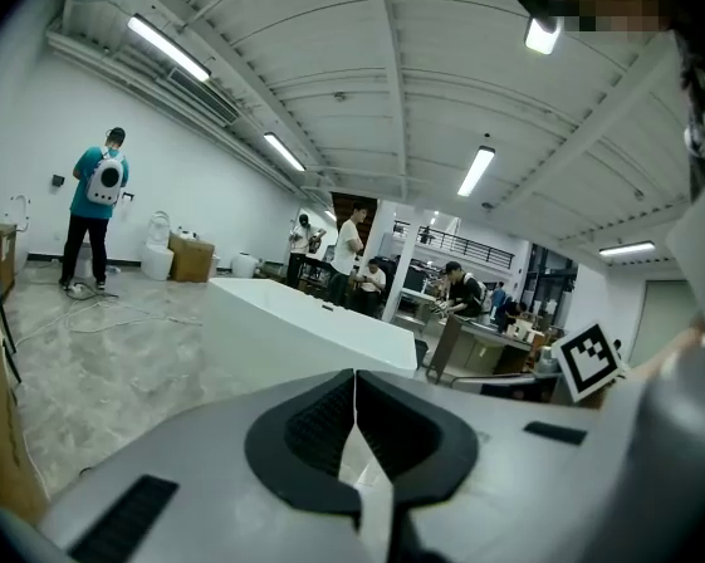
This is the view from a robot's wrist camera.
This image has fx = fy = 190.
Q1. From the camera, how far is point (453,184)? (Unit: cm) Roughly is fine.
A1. 304 cm

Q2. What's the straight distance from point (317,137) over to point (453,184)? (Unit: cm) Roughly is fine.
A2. 259 cm

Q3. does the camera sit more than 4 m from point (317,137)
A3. No

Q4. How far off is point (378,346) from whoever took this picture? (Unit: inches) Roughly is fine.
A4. 58 in

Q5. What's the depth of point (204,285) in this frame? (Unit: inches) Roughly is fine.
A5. 102 in

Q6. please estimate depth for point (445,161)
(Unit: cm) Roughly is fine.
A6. 248 cm

